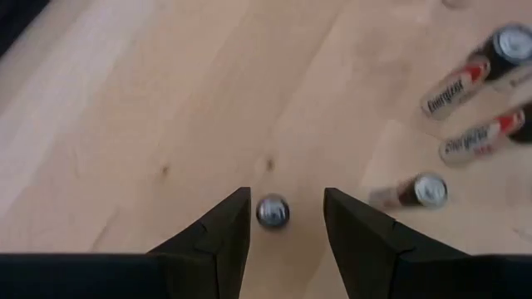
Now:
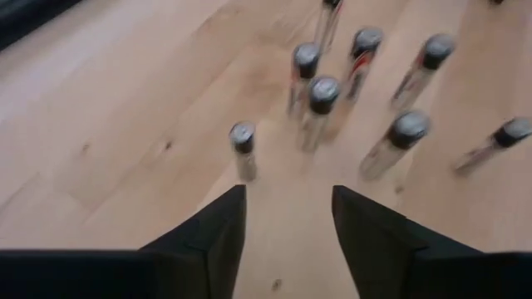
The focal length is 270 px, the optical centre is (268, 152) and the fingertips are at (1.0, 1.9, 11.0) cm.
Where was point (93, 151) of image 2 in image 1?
[174, 175]
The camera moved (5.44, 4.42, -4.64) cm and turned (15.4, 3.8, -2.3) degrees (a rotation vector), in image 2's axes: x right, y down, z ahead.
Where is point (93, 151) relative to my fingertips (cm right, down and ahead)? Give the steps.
Same point in image 1: (174, 175)
Lens distortion: small
With the camera's turn undone = (174, 175) rotated by (-15.4, -3.8, 2.3) degrees = (144, 249)
Parallax in y = 249 - 151 = 98 px
Pixels from centre = 249 - 152 = 97 px
Depth = (focal length × move down - pixels from centre × move ahead) / parallax = (270 × 4.42 - 97 × (-4.64)) / 98 = (1193.4 - (-450.08)) / 98 = 1643.48 / 98 = 16.8 cm
Right of the camera = (x - centre x) × depth / focal length = (93 - 268) × 16.8 / 270 = -10.9 cm
Down from the camera = (y - centre y) × depth / focal length = (151 - 152) × 16.8 / 270 = -0.1 cm
From the fingertips = (right, down, depth) - fingertips = (-10.9, -0.1, 16.8) - (1.0, 1.9, 11.0) = (-11.9, -2.0, 5.8) cm
If I closed now, would that point be between the fingertips? no
